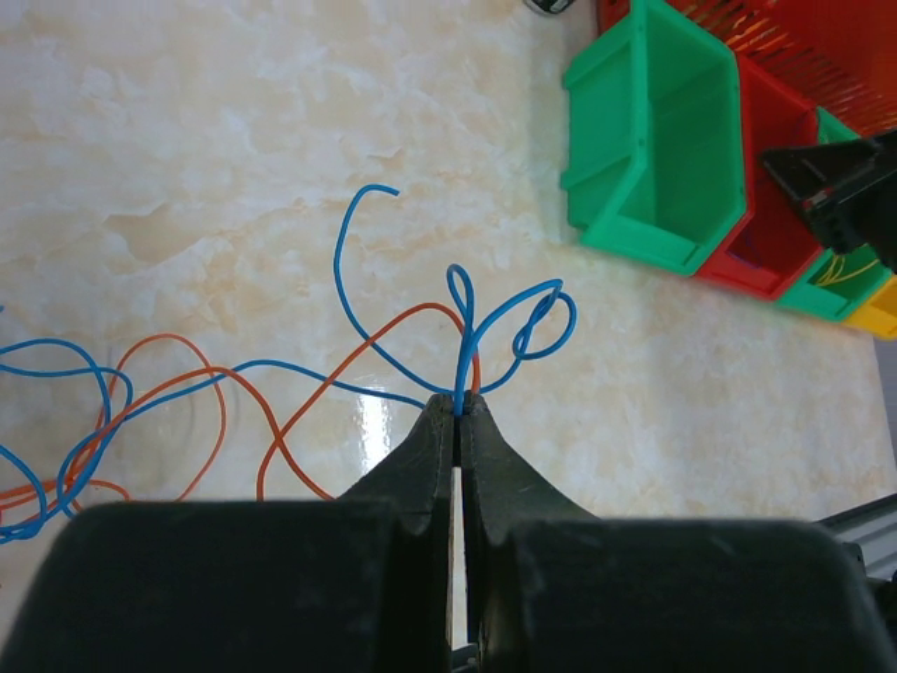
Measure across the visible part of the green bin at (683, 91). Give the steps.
True span: about 13.2 cm
Edges: (571, 137), (740, 137)
Span in pixels = 740 - 571 = 169 px
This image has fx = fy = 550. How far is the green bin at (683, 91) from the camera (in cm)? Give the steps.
Distance = focal length * true span / span in pixels = 550 * 13.2 / 169 = 43.0 cm
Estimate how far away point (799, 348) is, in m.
0.58
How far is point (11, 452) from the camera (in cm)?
23.4
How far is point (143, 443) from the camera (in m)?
0.26
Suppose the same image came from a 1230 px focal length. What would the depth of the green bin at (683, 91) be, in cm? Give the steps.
Distance = focal length * true span / span in pixels = 1230 * 13.2 / 169 = 96.1 cm
